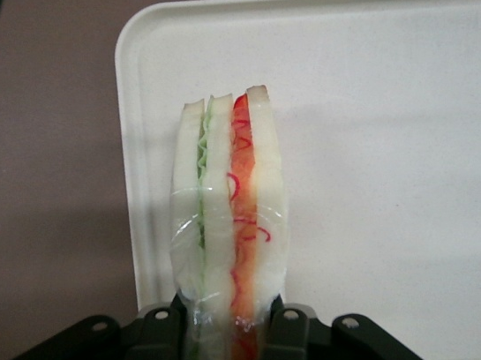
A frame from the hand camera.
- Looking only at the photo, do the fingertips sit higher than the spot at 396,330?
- Yes.
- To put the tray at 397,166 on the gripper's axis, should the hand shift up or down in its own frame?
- Up.
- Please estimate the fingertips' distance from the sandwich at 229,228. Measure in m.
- About 0.052 m.
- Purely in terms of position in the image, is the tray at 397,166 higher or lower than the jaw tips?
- Higher.
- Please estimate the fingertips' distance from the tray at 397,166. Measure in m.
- About 0.137 m.
